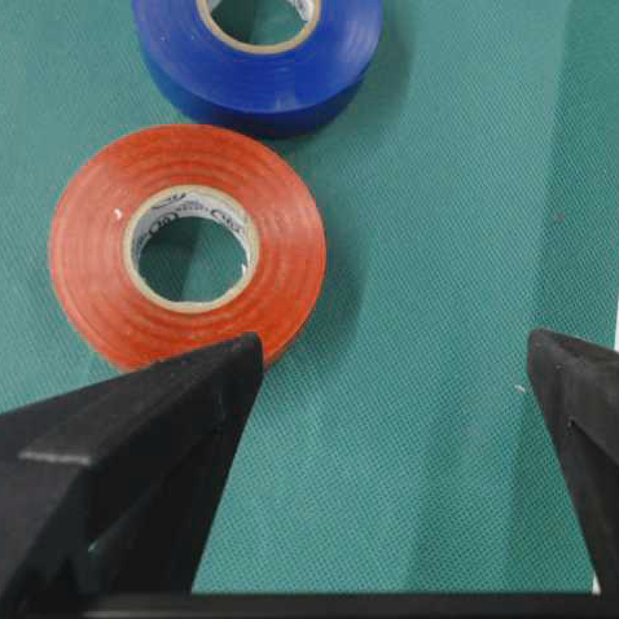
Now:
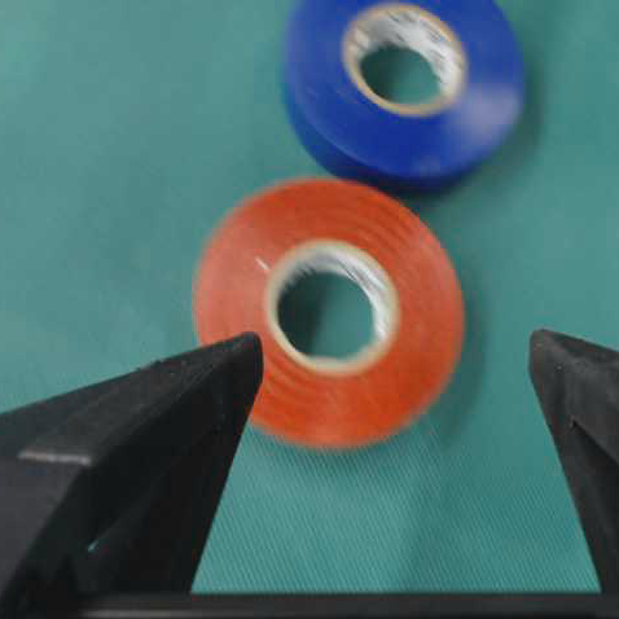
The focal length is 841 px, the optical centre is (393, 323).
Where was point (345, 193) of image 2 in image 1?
[201, 136]
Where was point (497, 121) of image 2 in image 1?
[354, 54]
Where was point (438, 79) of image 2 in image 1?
[296, 16]
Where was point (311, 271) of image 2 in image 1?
[178, 217]
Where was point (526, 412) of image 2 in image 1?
[402, 340]
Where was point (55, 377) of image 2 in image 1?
out of view
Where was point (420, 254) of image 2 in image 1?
[280, 191]
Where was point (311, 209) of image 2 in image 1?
[167, 154]
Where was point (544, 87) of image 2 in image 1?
[409, 18]
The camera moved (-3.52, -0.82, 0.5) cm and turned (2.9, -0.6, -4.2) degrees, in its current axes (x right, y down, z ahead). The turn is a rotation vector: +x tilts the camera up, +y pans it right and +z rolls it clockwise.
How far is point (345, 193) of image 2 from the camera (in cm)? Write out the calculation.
In image 1: (201, 136)
Lens distortion: small
Without the rotation = (201, 136) rotated by (-2.9, 0.6, 4.2) degrees = (225, 168)
Shift in x = 225 - 345 = -120 px
Pixels from centre = 225 - 393 = -168 px
Depth = (focal length * move right - pixels from centre * move ahead) / shift = (841 * (-3.52) - (-168) * 0.5) / (-120) = (-2960.32 - (-84)) / (-120) = -2876.32 / (-120) = 24.0 cm
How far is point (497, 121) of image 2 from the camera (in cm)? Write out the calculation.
In image 1: (354, 54)
Lens distortion: small
Without the rotation = (354, 54) rotated by (-2.9, 0.6, 4.2) degrees = (381, 98)
Shift in x = 381 - 497 = -116 px
Pixels from centre = 381 - 393 = -12 px
Depth = (focal length * move right - pixels from centre * move ahead) / shift = (841 * (-3.52) - (-12) * 0.5) / (-116) = (-2960.32 - (-6)) / (-116) = -2954.32 / (-116) = 25.5 cm
